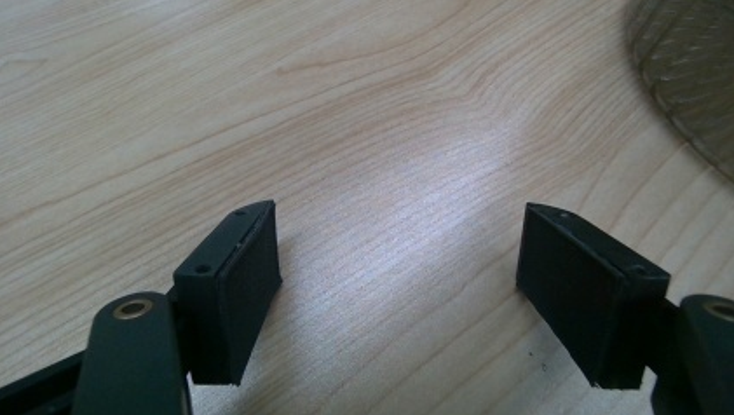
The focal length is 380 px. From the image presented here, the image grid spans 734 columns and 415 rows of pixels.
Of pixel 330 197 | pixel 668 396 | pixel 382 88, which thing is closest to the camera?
pixel 668 396

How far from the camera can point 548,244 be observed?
0.081 meters

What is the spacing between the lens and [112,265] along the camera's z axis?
0.342 ft

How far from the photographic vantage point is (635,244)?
0.363ft

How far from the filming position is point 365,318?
100 mm

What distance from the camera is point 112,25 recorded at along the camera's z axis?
0.148 meters

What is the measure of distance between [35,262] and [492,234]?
0.424ft

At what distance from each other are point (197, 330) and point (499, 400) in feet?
0.235

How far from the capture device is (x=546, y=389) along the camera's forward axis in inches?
3.65

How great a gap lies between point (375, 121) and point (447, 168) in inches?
1.16

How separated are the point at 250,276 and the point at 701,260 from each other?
12.5cm

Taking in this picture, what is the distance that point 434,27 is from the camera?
0.152 meters

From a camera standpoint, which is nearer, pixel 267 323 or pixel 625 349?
pixel 625 349

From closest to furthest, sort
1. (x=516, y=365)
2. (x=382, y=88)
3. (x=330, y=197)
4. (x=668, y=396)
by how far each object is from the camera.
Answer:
(x=668, y=396) < (x=516, y=365) < (x=330, y=197) < (x=382, y=88)

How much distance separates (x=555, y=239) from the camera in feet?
0.258

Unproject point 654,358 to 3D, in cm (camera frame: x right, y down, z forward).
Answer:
(4.9, 2.6, 6.4)

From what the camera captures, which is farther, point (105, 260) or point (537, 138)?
point (537, 138)

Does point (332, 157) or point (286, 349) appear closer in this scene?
point (286, 349)

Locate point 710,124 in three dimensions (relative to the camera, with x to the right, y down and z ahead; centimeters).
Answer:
(11.1, -2.7, 12.2)

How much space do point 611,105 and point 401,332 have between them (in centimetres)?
11.0

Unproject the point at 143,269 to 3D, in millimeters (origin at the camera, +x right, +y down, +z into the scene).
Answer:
(-62, 17, 104)

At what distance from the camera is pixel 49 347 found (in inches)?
3.71

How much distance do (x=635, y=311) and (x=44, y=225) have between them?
0.483 ft
